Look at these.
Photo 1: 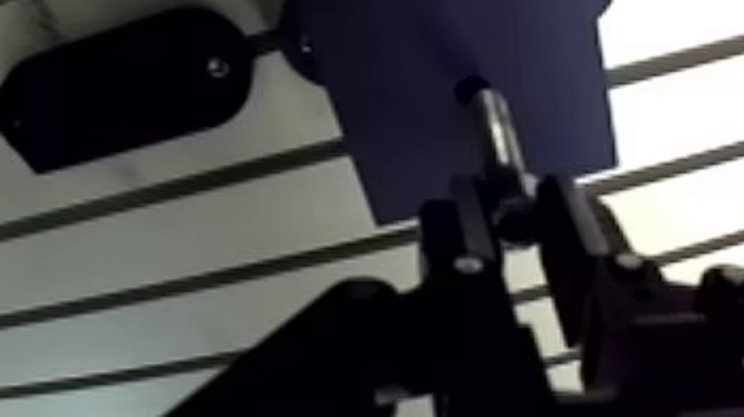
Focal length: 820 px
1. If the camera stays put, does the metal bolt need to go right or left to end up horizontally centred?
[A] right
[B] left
[B]
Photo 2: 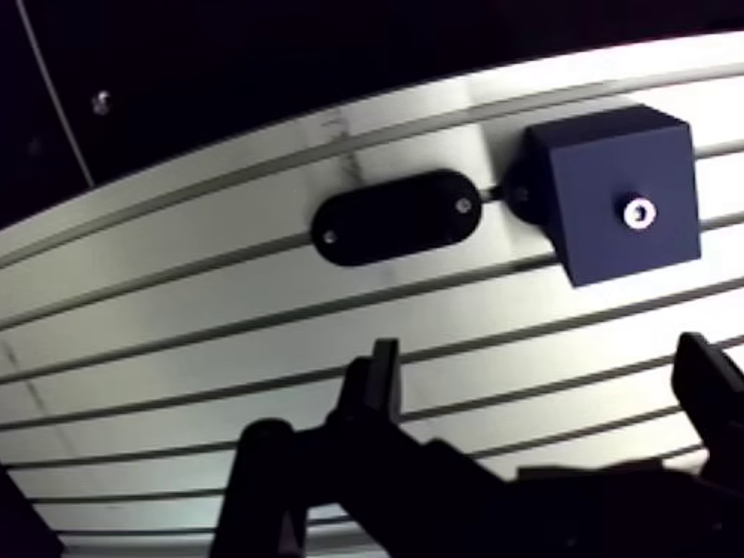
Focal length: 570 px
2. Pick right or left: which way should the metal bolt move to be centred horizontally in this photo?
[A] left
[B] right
[B]
